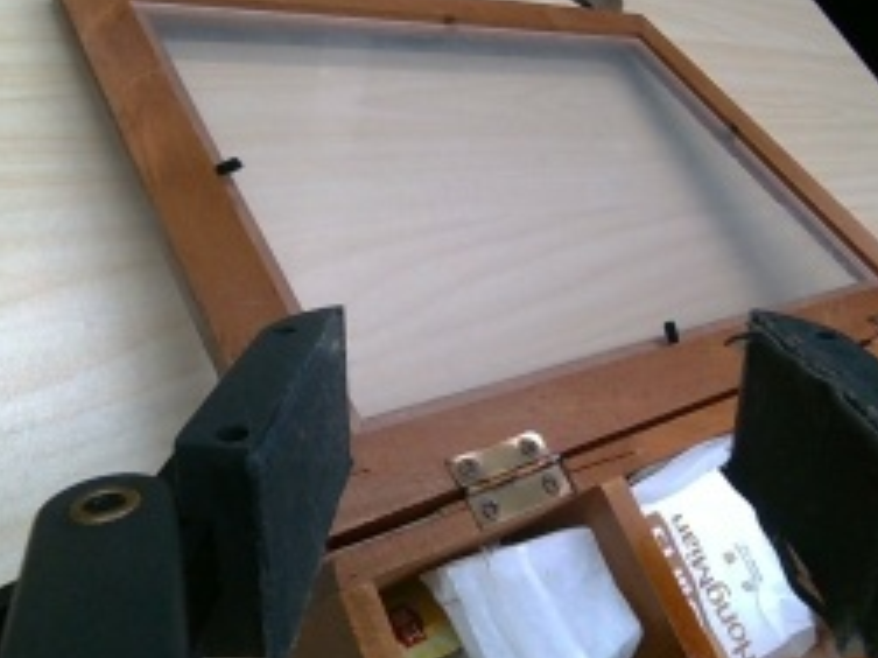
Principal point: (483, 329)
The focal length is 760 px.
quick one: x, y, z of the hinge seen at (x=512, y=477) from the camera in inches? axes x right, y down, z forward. 0.2, 1.2, 6.0
